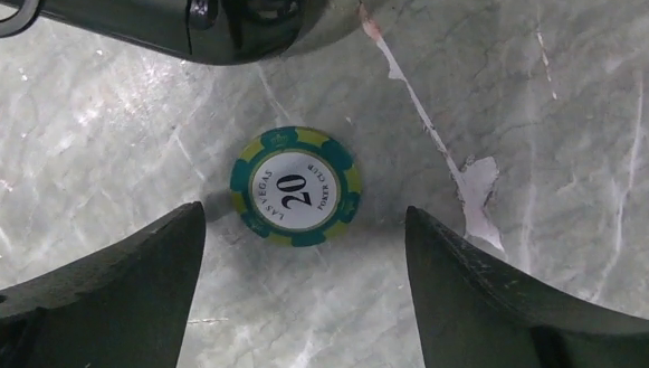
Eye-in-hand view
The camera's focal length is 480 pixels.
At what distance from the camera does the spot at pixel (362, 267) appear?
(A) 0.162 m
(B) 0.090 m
A

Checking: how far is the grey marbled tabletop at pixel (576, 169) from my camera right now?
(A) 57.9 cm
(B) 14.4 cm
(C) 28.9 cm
B

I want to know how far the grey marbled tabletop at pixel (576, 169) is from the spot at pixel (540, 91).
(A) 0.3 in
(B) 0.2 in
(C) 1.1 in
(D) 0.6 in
C

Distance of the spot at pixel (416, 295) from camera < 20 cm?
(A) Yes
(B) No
A

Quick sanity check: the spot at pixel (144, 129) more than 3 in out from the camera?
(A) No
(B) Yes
B

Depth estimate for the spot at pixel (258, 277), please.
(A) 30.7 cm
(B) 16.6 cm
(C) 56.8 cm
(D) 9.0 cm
B

